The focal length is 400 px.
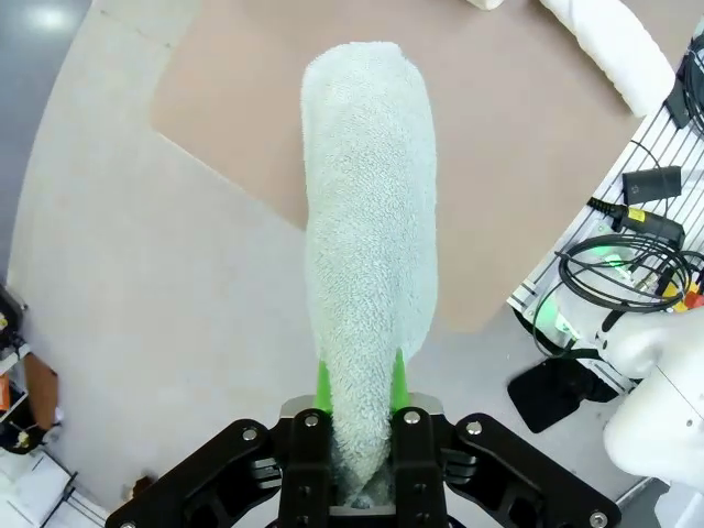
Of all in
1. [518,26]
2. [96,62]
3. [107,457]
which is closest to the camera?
[518,26]

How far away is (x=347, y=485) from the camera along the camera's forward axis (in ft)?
0.35

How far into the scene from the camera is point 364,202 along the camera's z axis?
0.15 m

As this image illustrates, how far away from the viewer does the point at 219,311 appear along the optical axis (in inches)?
63.48

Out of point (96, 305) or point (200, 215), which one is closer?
point (200, 215)

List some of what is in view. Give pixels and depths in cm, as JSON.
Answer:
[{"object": "pale teal cone towel", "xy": [372, 220], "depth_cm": 14.6}]

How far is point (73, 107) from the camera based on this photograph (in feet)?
4.42

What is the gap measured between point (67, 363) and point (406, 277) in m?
2.45

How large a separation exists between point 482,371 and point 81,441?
2.58m

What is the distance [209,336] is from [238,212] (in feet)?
1.91

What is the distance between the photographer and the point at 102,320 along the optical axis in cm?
171.1

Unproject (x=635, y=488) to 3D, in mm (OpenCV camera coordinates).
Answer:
(1820, 1411, 1780)

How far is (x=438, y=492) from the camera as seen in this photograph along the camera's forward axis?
81 millimetres

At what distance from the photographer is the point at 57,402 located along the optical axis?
2.00 meters

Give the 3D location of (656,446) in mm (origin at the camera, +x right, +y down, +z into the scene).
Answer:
(372, 216, 345)

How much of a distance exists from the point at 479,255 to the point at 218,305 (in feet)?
4.26

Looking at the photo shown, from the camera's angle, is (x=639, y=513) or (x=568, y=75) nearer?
(x=568, y=75)

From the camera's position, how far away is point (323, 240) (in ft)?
0.49
